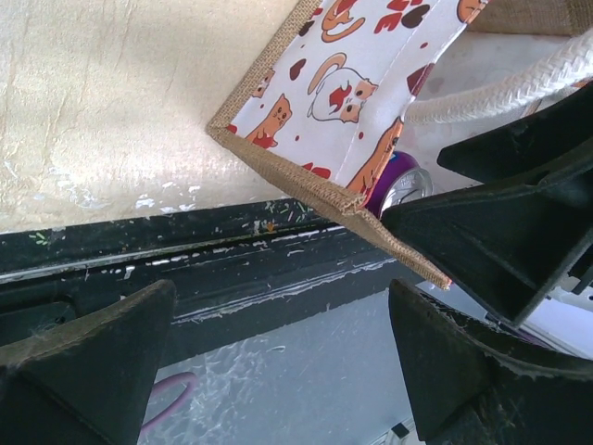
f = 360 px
Distance of point x=423, y=64 relative to point x=0, y=271?
1. 0.286 m
2. 0.468 m
-> 1. 0.286 m
Need to know if point x=139, y=202 is further from the camera than point x=469, y=229.
1. No
2. Yes
-> 2. Yes
hey which is further back, point x=18, y=384 or point x=28, y=274
1. point x=28, y=274
2. point x=18, y=384
-> 1. point x=28, y=274
Which is further off, point x=0, y=271 or point x=423, y=64?
1. point x=423, y=64
2. point x=0, y=271
-> 2. point x=0, y=271
What is the Euclidean distance between point x=28, y=274 and point x=18, y=384?
1. 0.227 m
2. 0.444 m
-> 1. 0.227 m
Compute the depth of point x=184, y=419 in camera coordinates.
1. 0.202 m
2. 0.367 m
3. 1.217 m
4. 0.669 m
-> 2. 0.367 m
